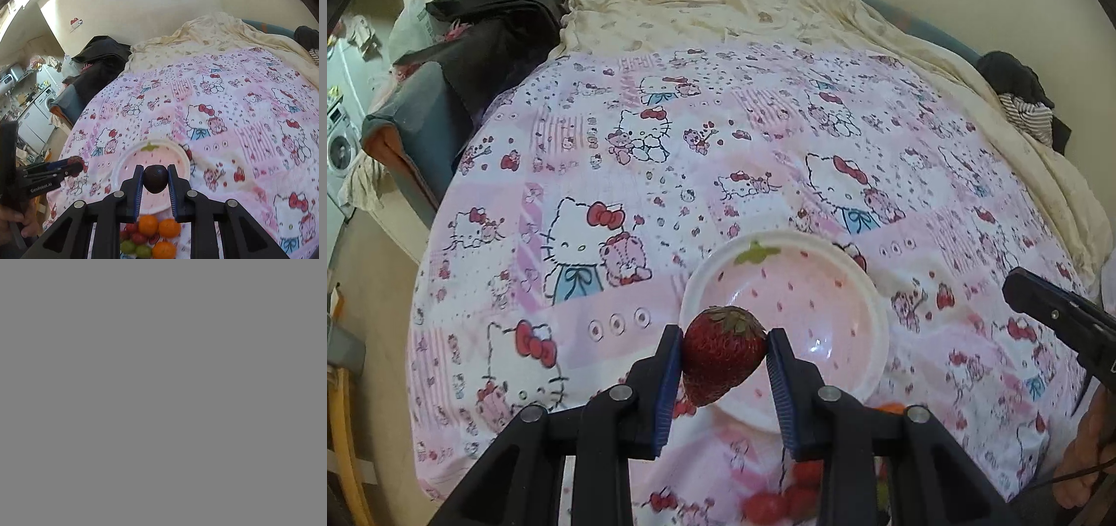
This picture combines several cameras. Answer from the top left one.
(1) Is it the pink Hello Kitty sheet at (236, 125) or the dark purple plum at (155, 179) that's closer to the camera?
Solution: dark purple plum
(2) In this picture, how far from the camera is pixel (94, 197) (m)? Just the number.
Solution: 0.300
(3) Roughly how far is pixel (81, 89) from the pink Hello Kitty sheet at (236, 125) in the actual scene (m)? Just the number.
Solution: 0.746
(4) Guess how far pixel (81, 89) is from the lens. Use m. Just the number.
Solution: 0.634
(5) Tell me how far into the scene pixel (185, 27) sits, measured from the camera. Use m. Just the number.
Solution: 1.016
